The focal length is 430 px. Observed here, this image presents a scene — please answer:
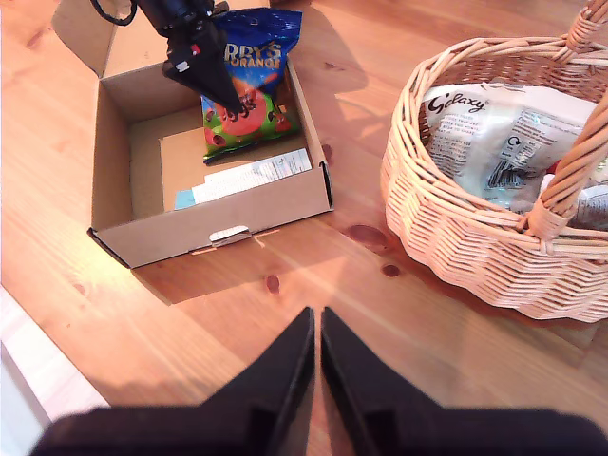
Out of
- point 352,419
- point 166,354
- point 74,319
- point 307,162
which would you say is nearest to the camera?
point 352,419

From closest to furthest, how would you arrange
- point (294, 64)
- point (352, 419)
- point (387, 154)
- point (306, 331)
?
point (352, 419), point (306, 331), point (387, 154), point (294, 64)

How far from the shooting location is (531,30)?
0.504m

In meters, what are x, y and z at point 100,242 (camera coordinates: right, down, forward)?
(-0.169, 0.010, 0.347)

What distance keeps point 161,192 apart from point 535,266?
13.66 inches

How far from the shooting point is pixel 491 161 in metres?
0.303

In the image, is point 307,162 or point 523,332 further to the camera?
point 307,162

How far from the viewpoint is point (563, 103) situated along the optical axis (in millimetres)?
274

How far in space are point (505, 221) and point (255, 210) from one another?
7.97 inches

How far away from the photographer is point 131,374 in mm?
342

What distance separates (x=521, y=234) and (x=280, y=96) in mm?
309

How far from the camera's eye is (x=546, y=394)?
0.979 feet

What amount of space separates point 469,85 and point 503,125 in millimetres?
35

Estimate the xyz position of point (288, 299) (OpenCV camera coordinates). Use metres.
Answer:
(-0.018, 0.058, 0.361)

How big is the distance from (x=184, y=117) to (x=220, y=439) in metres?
0.492

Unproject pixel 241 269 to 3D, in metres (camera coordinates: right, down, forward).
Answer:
(-0.061, 0.035, 0.382)

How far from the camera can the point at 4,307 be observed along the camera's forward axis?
1.284ft

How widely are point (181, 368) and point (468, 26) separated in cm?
49.6

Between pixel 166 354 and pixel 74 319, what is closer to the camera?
pixel 166 354

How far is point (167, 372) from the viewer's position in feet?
1.114

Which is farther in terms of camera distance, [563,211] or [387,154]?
[387,154]

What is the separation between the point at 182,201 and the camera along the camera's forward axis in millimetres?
428

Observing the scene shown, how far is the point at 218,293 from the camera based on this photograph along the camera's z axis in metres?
0.372
